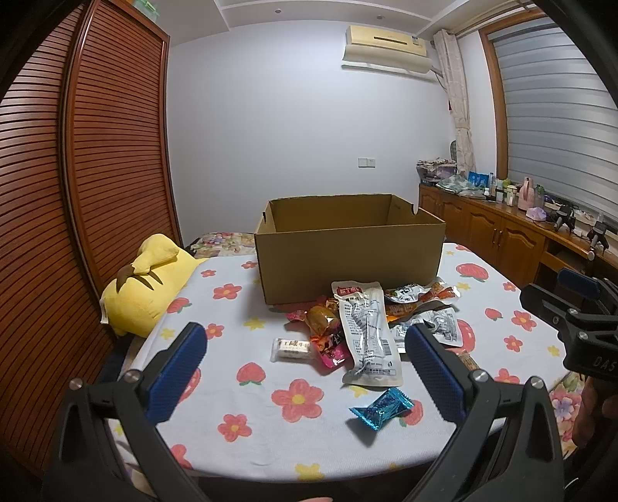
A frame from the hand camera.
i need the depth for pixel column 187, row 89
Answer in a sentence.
From where the picture was taken, pixel column 187, row 89 is about 5 ft away.
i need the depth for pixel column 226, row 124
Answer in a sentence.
From where the picture was taken, pixel column 226, row 124 is about 6 ft away.
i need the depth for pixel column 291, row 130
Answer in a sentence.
From where the picture was taken, pixel column 291, row 130 is about 6 ft away.
